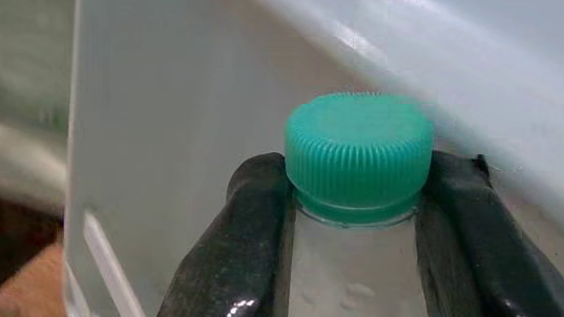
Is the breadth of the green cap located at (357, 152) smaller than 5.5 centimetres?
Yes.
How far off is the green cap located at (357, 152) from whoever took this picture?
7.5 centimetres.
